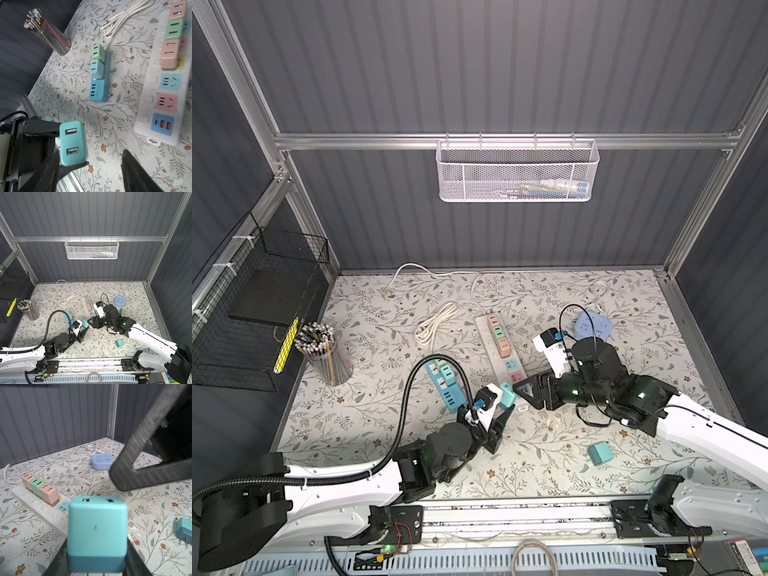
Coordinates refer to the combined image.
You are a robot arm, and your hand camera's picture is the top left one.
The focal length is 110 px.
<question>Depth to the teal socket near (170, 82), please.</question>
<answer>224 millimeters</answer>
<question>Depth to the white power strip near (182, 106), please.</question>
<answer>201 millimeters</answer>
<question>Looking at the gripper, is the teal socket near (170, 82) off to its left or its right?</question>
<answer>Right</answer>
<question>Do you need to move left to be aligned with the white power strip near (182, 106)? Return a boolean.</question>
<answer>False</answer>
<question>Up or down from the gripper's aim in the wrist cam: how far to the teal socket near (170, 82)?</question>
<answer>Up 6 millimeters</answer>
